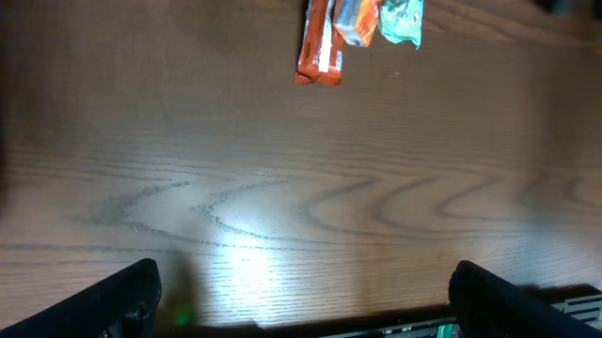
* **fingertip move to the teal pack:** right 0.10 meters / up 0.07 meters / forward 0.26 meters
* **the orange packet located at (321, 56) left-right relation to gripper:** right
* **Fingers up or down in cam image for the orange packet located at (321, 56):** up
